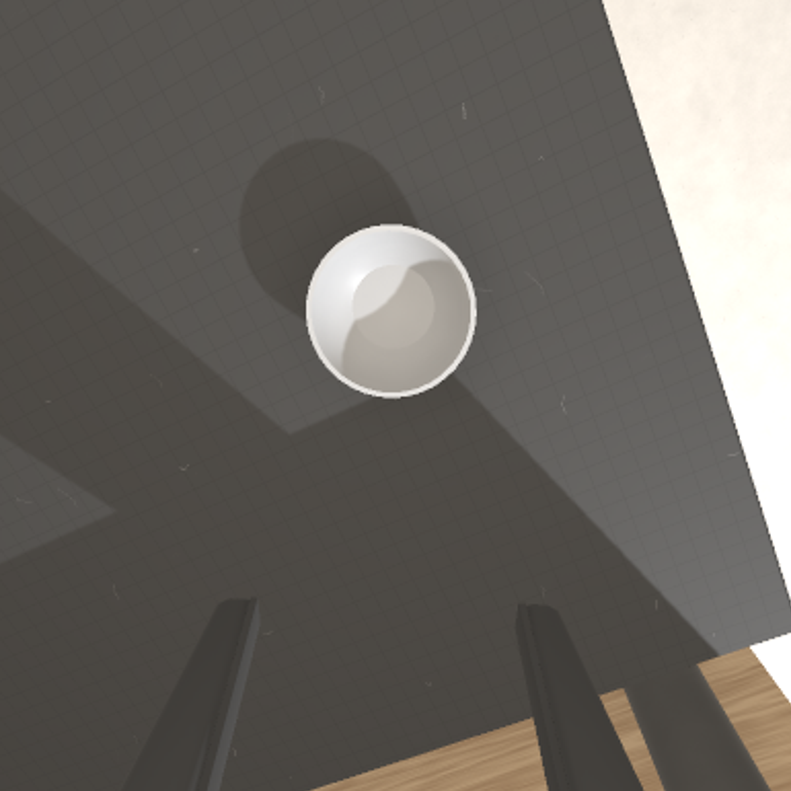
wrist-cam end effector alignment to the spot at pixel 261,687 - Left: 10.0 cm, down: 33.1 cm
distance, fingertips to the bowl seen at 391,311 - 32.4 cm
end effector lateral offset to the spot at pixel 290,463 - Left: 6.9 cm
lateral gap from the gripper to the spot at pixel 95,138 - Left: 17.1 cm
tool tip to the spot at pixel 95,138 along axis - 34.7 cm
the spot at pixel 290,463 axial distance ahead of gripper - 31.0 cm
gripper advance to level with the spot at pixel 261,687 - 28.0 cm
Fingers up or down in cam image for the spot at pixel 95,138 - Up
